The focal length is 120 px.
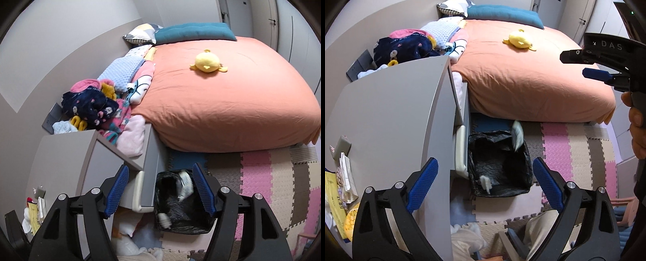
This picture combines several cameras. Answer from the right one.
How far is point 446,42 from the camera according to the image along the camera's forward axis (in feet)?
1.938

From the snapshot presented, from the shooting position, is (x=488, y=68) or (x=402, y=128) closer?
(x=402, y=128)

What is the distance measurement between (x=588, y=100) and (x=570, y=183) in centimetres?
104.8

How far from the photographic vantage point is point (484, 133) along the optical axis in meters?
0.735

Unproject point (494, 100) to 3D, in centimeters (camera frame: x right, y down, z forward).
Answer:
(4.8, -17.5, 76.2)

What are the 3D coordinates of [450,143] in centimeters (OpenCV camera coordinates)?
(-9.3, 4.0, 30.7)

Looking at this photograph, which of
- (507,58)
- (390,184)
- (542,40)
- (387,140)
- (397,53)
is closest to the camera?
(390,184)

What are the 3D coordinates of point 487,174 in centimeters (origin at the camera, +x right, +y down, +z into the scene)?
(0.5, 31.0, 79.1)

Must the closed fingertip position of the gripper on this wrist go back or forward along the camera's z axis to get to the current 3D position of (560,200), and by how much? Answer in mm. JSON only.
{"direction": "back", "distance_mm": 75}

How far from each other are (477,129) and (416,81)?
2.616ft

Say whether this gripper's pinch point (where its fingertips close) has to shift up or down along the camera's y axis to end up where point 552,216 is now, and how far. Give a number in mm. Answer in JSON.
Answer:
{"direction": "down", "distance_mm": 307}

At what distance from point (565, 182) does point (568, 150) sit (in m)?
1.114

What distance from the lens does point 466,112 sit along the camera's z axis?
677mm

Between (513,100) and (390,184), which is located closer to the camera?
(390,184)

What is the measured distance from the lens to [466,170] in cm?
59.7

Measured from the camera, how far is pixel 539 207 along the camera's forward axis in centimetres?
72.8

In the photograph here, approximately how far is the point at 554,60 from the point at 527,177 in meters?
0.883

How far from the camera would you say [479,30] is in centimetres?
93.7

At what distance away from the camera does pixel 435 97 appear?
185mm

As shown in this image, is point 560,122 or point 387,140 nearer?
point 387,140

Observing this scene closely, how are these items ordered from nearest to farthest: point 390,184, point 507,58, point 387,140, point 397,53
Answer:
point 390,184 < point 387,140 < point 397,53 < point 507,58

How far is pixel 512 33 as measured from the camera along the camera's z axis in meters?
0.748

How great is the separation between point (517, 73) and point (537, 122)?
1.749 ft

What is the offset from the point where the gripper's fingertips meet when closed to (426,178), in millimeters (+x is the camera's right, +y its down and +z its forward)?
(-48, 5, -45)

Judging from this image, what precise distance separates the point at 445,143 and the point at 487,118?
0.797m

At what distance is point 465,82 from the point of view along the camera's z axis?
0.642 m

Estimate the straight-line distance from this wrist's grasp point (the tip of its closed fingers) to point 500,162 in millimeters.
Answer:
736
